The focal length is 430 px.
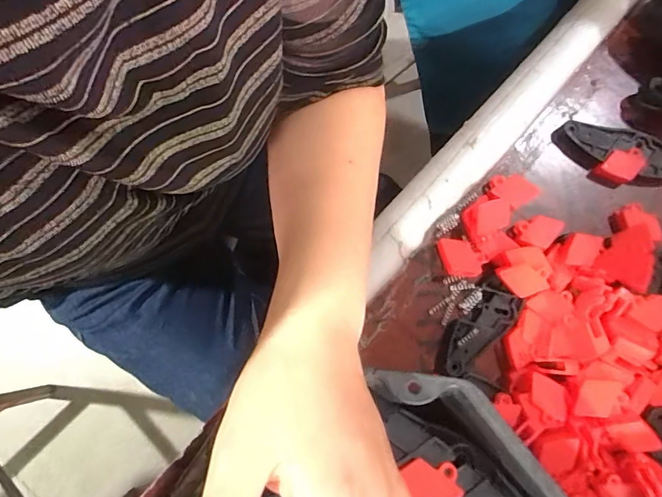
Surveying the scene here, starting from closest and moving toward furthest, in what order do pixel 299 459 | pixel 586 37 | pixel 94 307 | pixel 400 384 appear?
pixel 299 459, pixel 400 384, pixel 586 37, pixel 94 307

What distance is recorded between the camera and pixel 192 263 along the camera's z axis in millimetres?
503

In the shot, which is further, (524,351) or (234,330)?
(234,330)

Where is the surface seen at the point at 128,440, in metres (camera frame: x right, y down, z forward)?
(-0.479, 0.454, 1.022)

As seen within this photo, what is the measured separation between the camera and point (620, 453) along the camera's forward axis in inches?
13.66

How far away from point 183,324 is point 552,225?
0.388 meters

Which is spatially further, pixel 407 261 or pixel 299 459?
pixel 407 261

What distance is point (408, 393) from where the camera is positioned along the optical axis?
0.236m

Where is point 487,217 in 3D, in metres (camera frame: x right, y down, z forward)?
(0.141, -0.028, 0.388)

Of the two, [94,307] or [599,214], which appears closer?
[599,214]

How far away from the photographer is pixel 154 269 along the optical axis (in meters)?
0.481

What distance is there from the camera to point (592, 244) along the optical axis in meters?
0.387

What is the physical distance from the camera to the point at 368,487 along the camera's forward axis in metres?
0.170

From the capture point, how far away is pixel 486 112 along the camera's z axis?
0.411 m

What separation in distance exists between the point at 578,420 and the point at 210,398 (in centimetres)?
35.9

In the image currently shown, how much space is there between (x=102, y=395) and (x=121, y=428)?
3.71 inches

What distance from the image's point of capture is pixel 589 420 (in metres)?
0.355

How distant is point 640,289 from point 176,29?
1.305ft

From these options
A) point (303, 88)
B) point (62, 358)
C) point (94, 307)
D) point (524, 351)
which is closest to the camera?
point (303, 88)

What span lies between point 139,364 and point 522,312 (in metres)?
0.409

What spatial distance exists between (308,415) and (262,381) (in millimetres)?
25

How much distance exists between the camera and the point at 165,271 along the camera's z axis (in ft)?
1.598

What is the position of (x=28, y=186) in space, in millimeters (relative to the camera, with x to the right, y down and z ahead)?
(-135, -27, 192)
